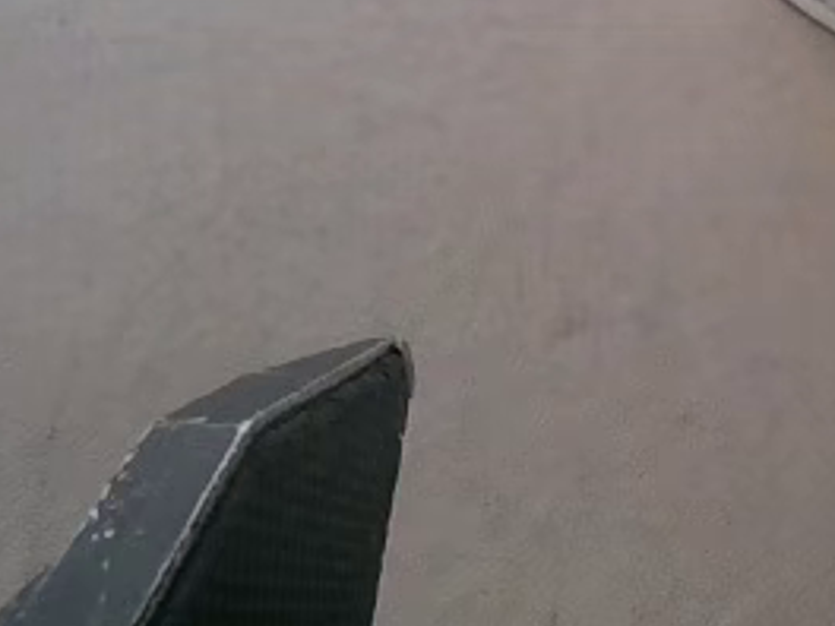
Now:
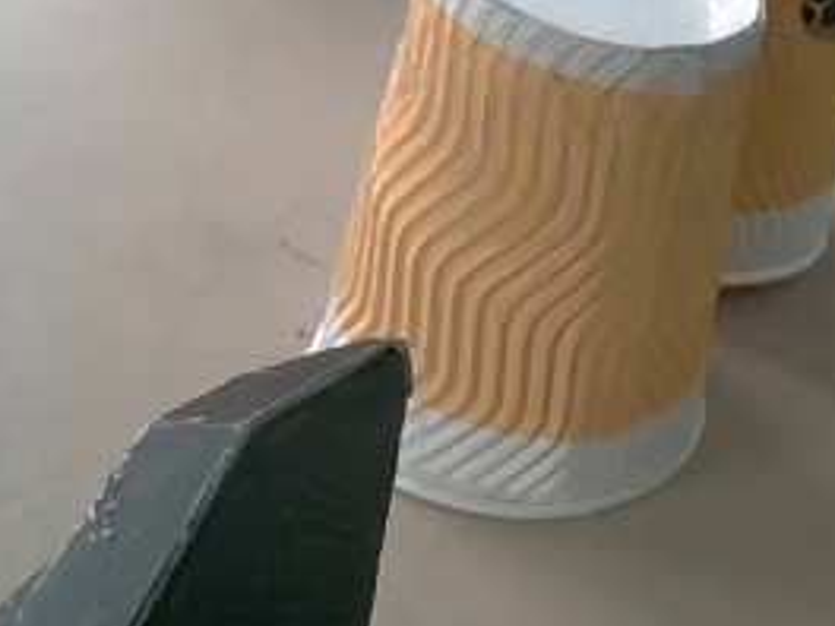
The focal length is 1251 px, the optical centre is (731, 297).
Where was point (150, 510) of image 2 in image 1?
on the gripper
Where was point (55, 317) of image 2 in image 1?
out of view
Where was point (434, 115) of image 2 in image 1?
out of view
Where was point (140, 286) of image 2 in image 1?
out of view
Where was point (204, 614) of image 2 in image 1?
on the gripper
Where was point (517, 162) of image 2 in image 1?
out of view
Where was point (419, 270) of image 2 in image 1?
out of view
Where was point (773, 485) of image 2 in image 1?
out of view
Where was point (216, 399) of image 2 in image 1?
on the gripper
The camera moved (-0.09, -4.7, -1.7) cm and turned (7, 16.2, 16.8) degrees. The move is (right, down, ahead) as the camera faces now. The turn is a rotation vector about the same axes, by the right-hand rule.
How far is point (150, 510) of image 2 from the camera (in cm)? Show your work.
In image 1: it moves with the camera, so can't triangulate
Depth ≈ 6.7 cm
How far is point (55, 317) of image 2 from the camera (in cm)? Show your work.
In image 1: out of view, so can't triangulate
Depth ≈ 20.8 cm
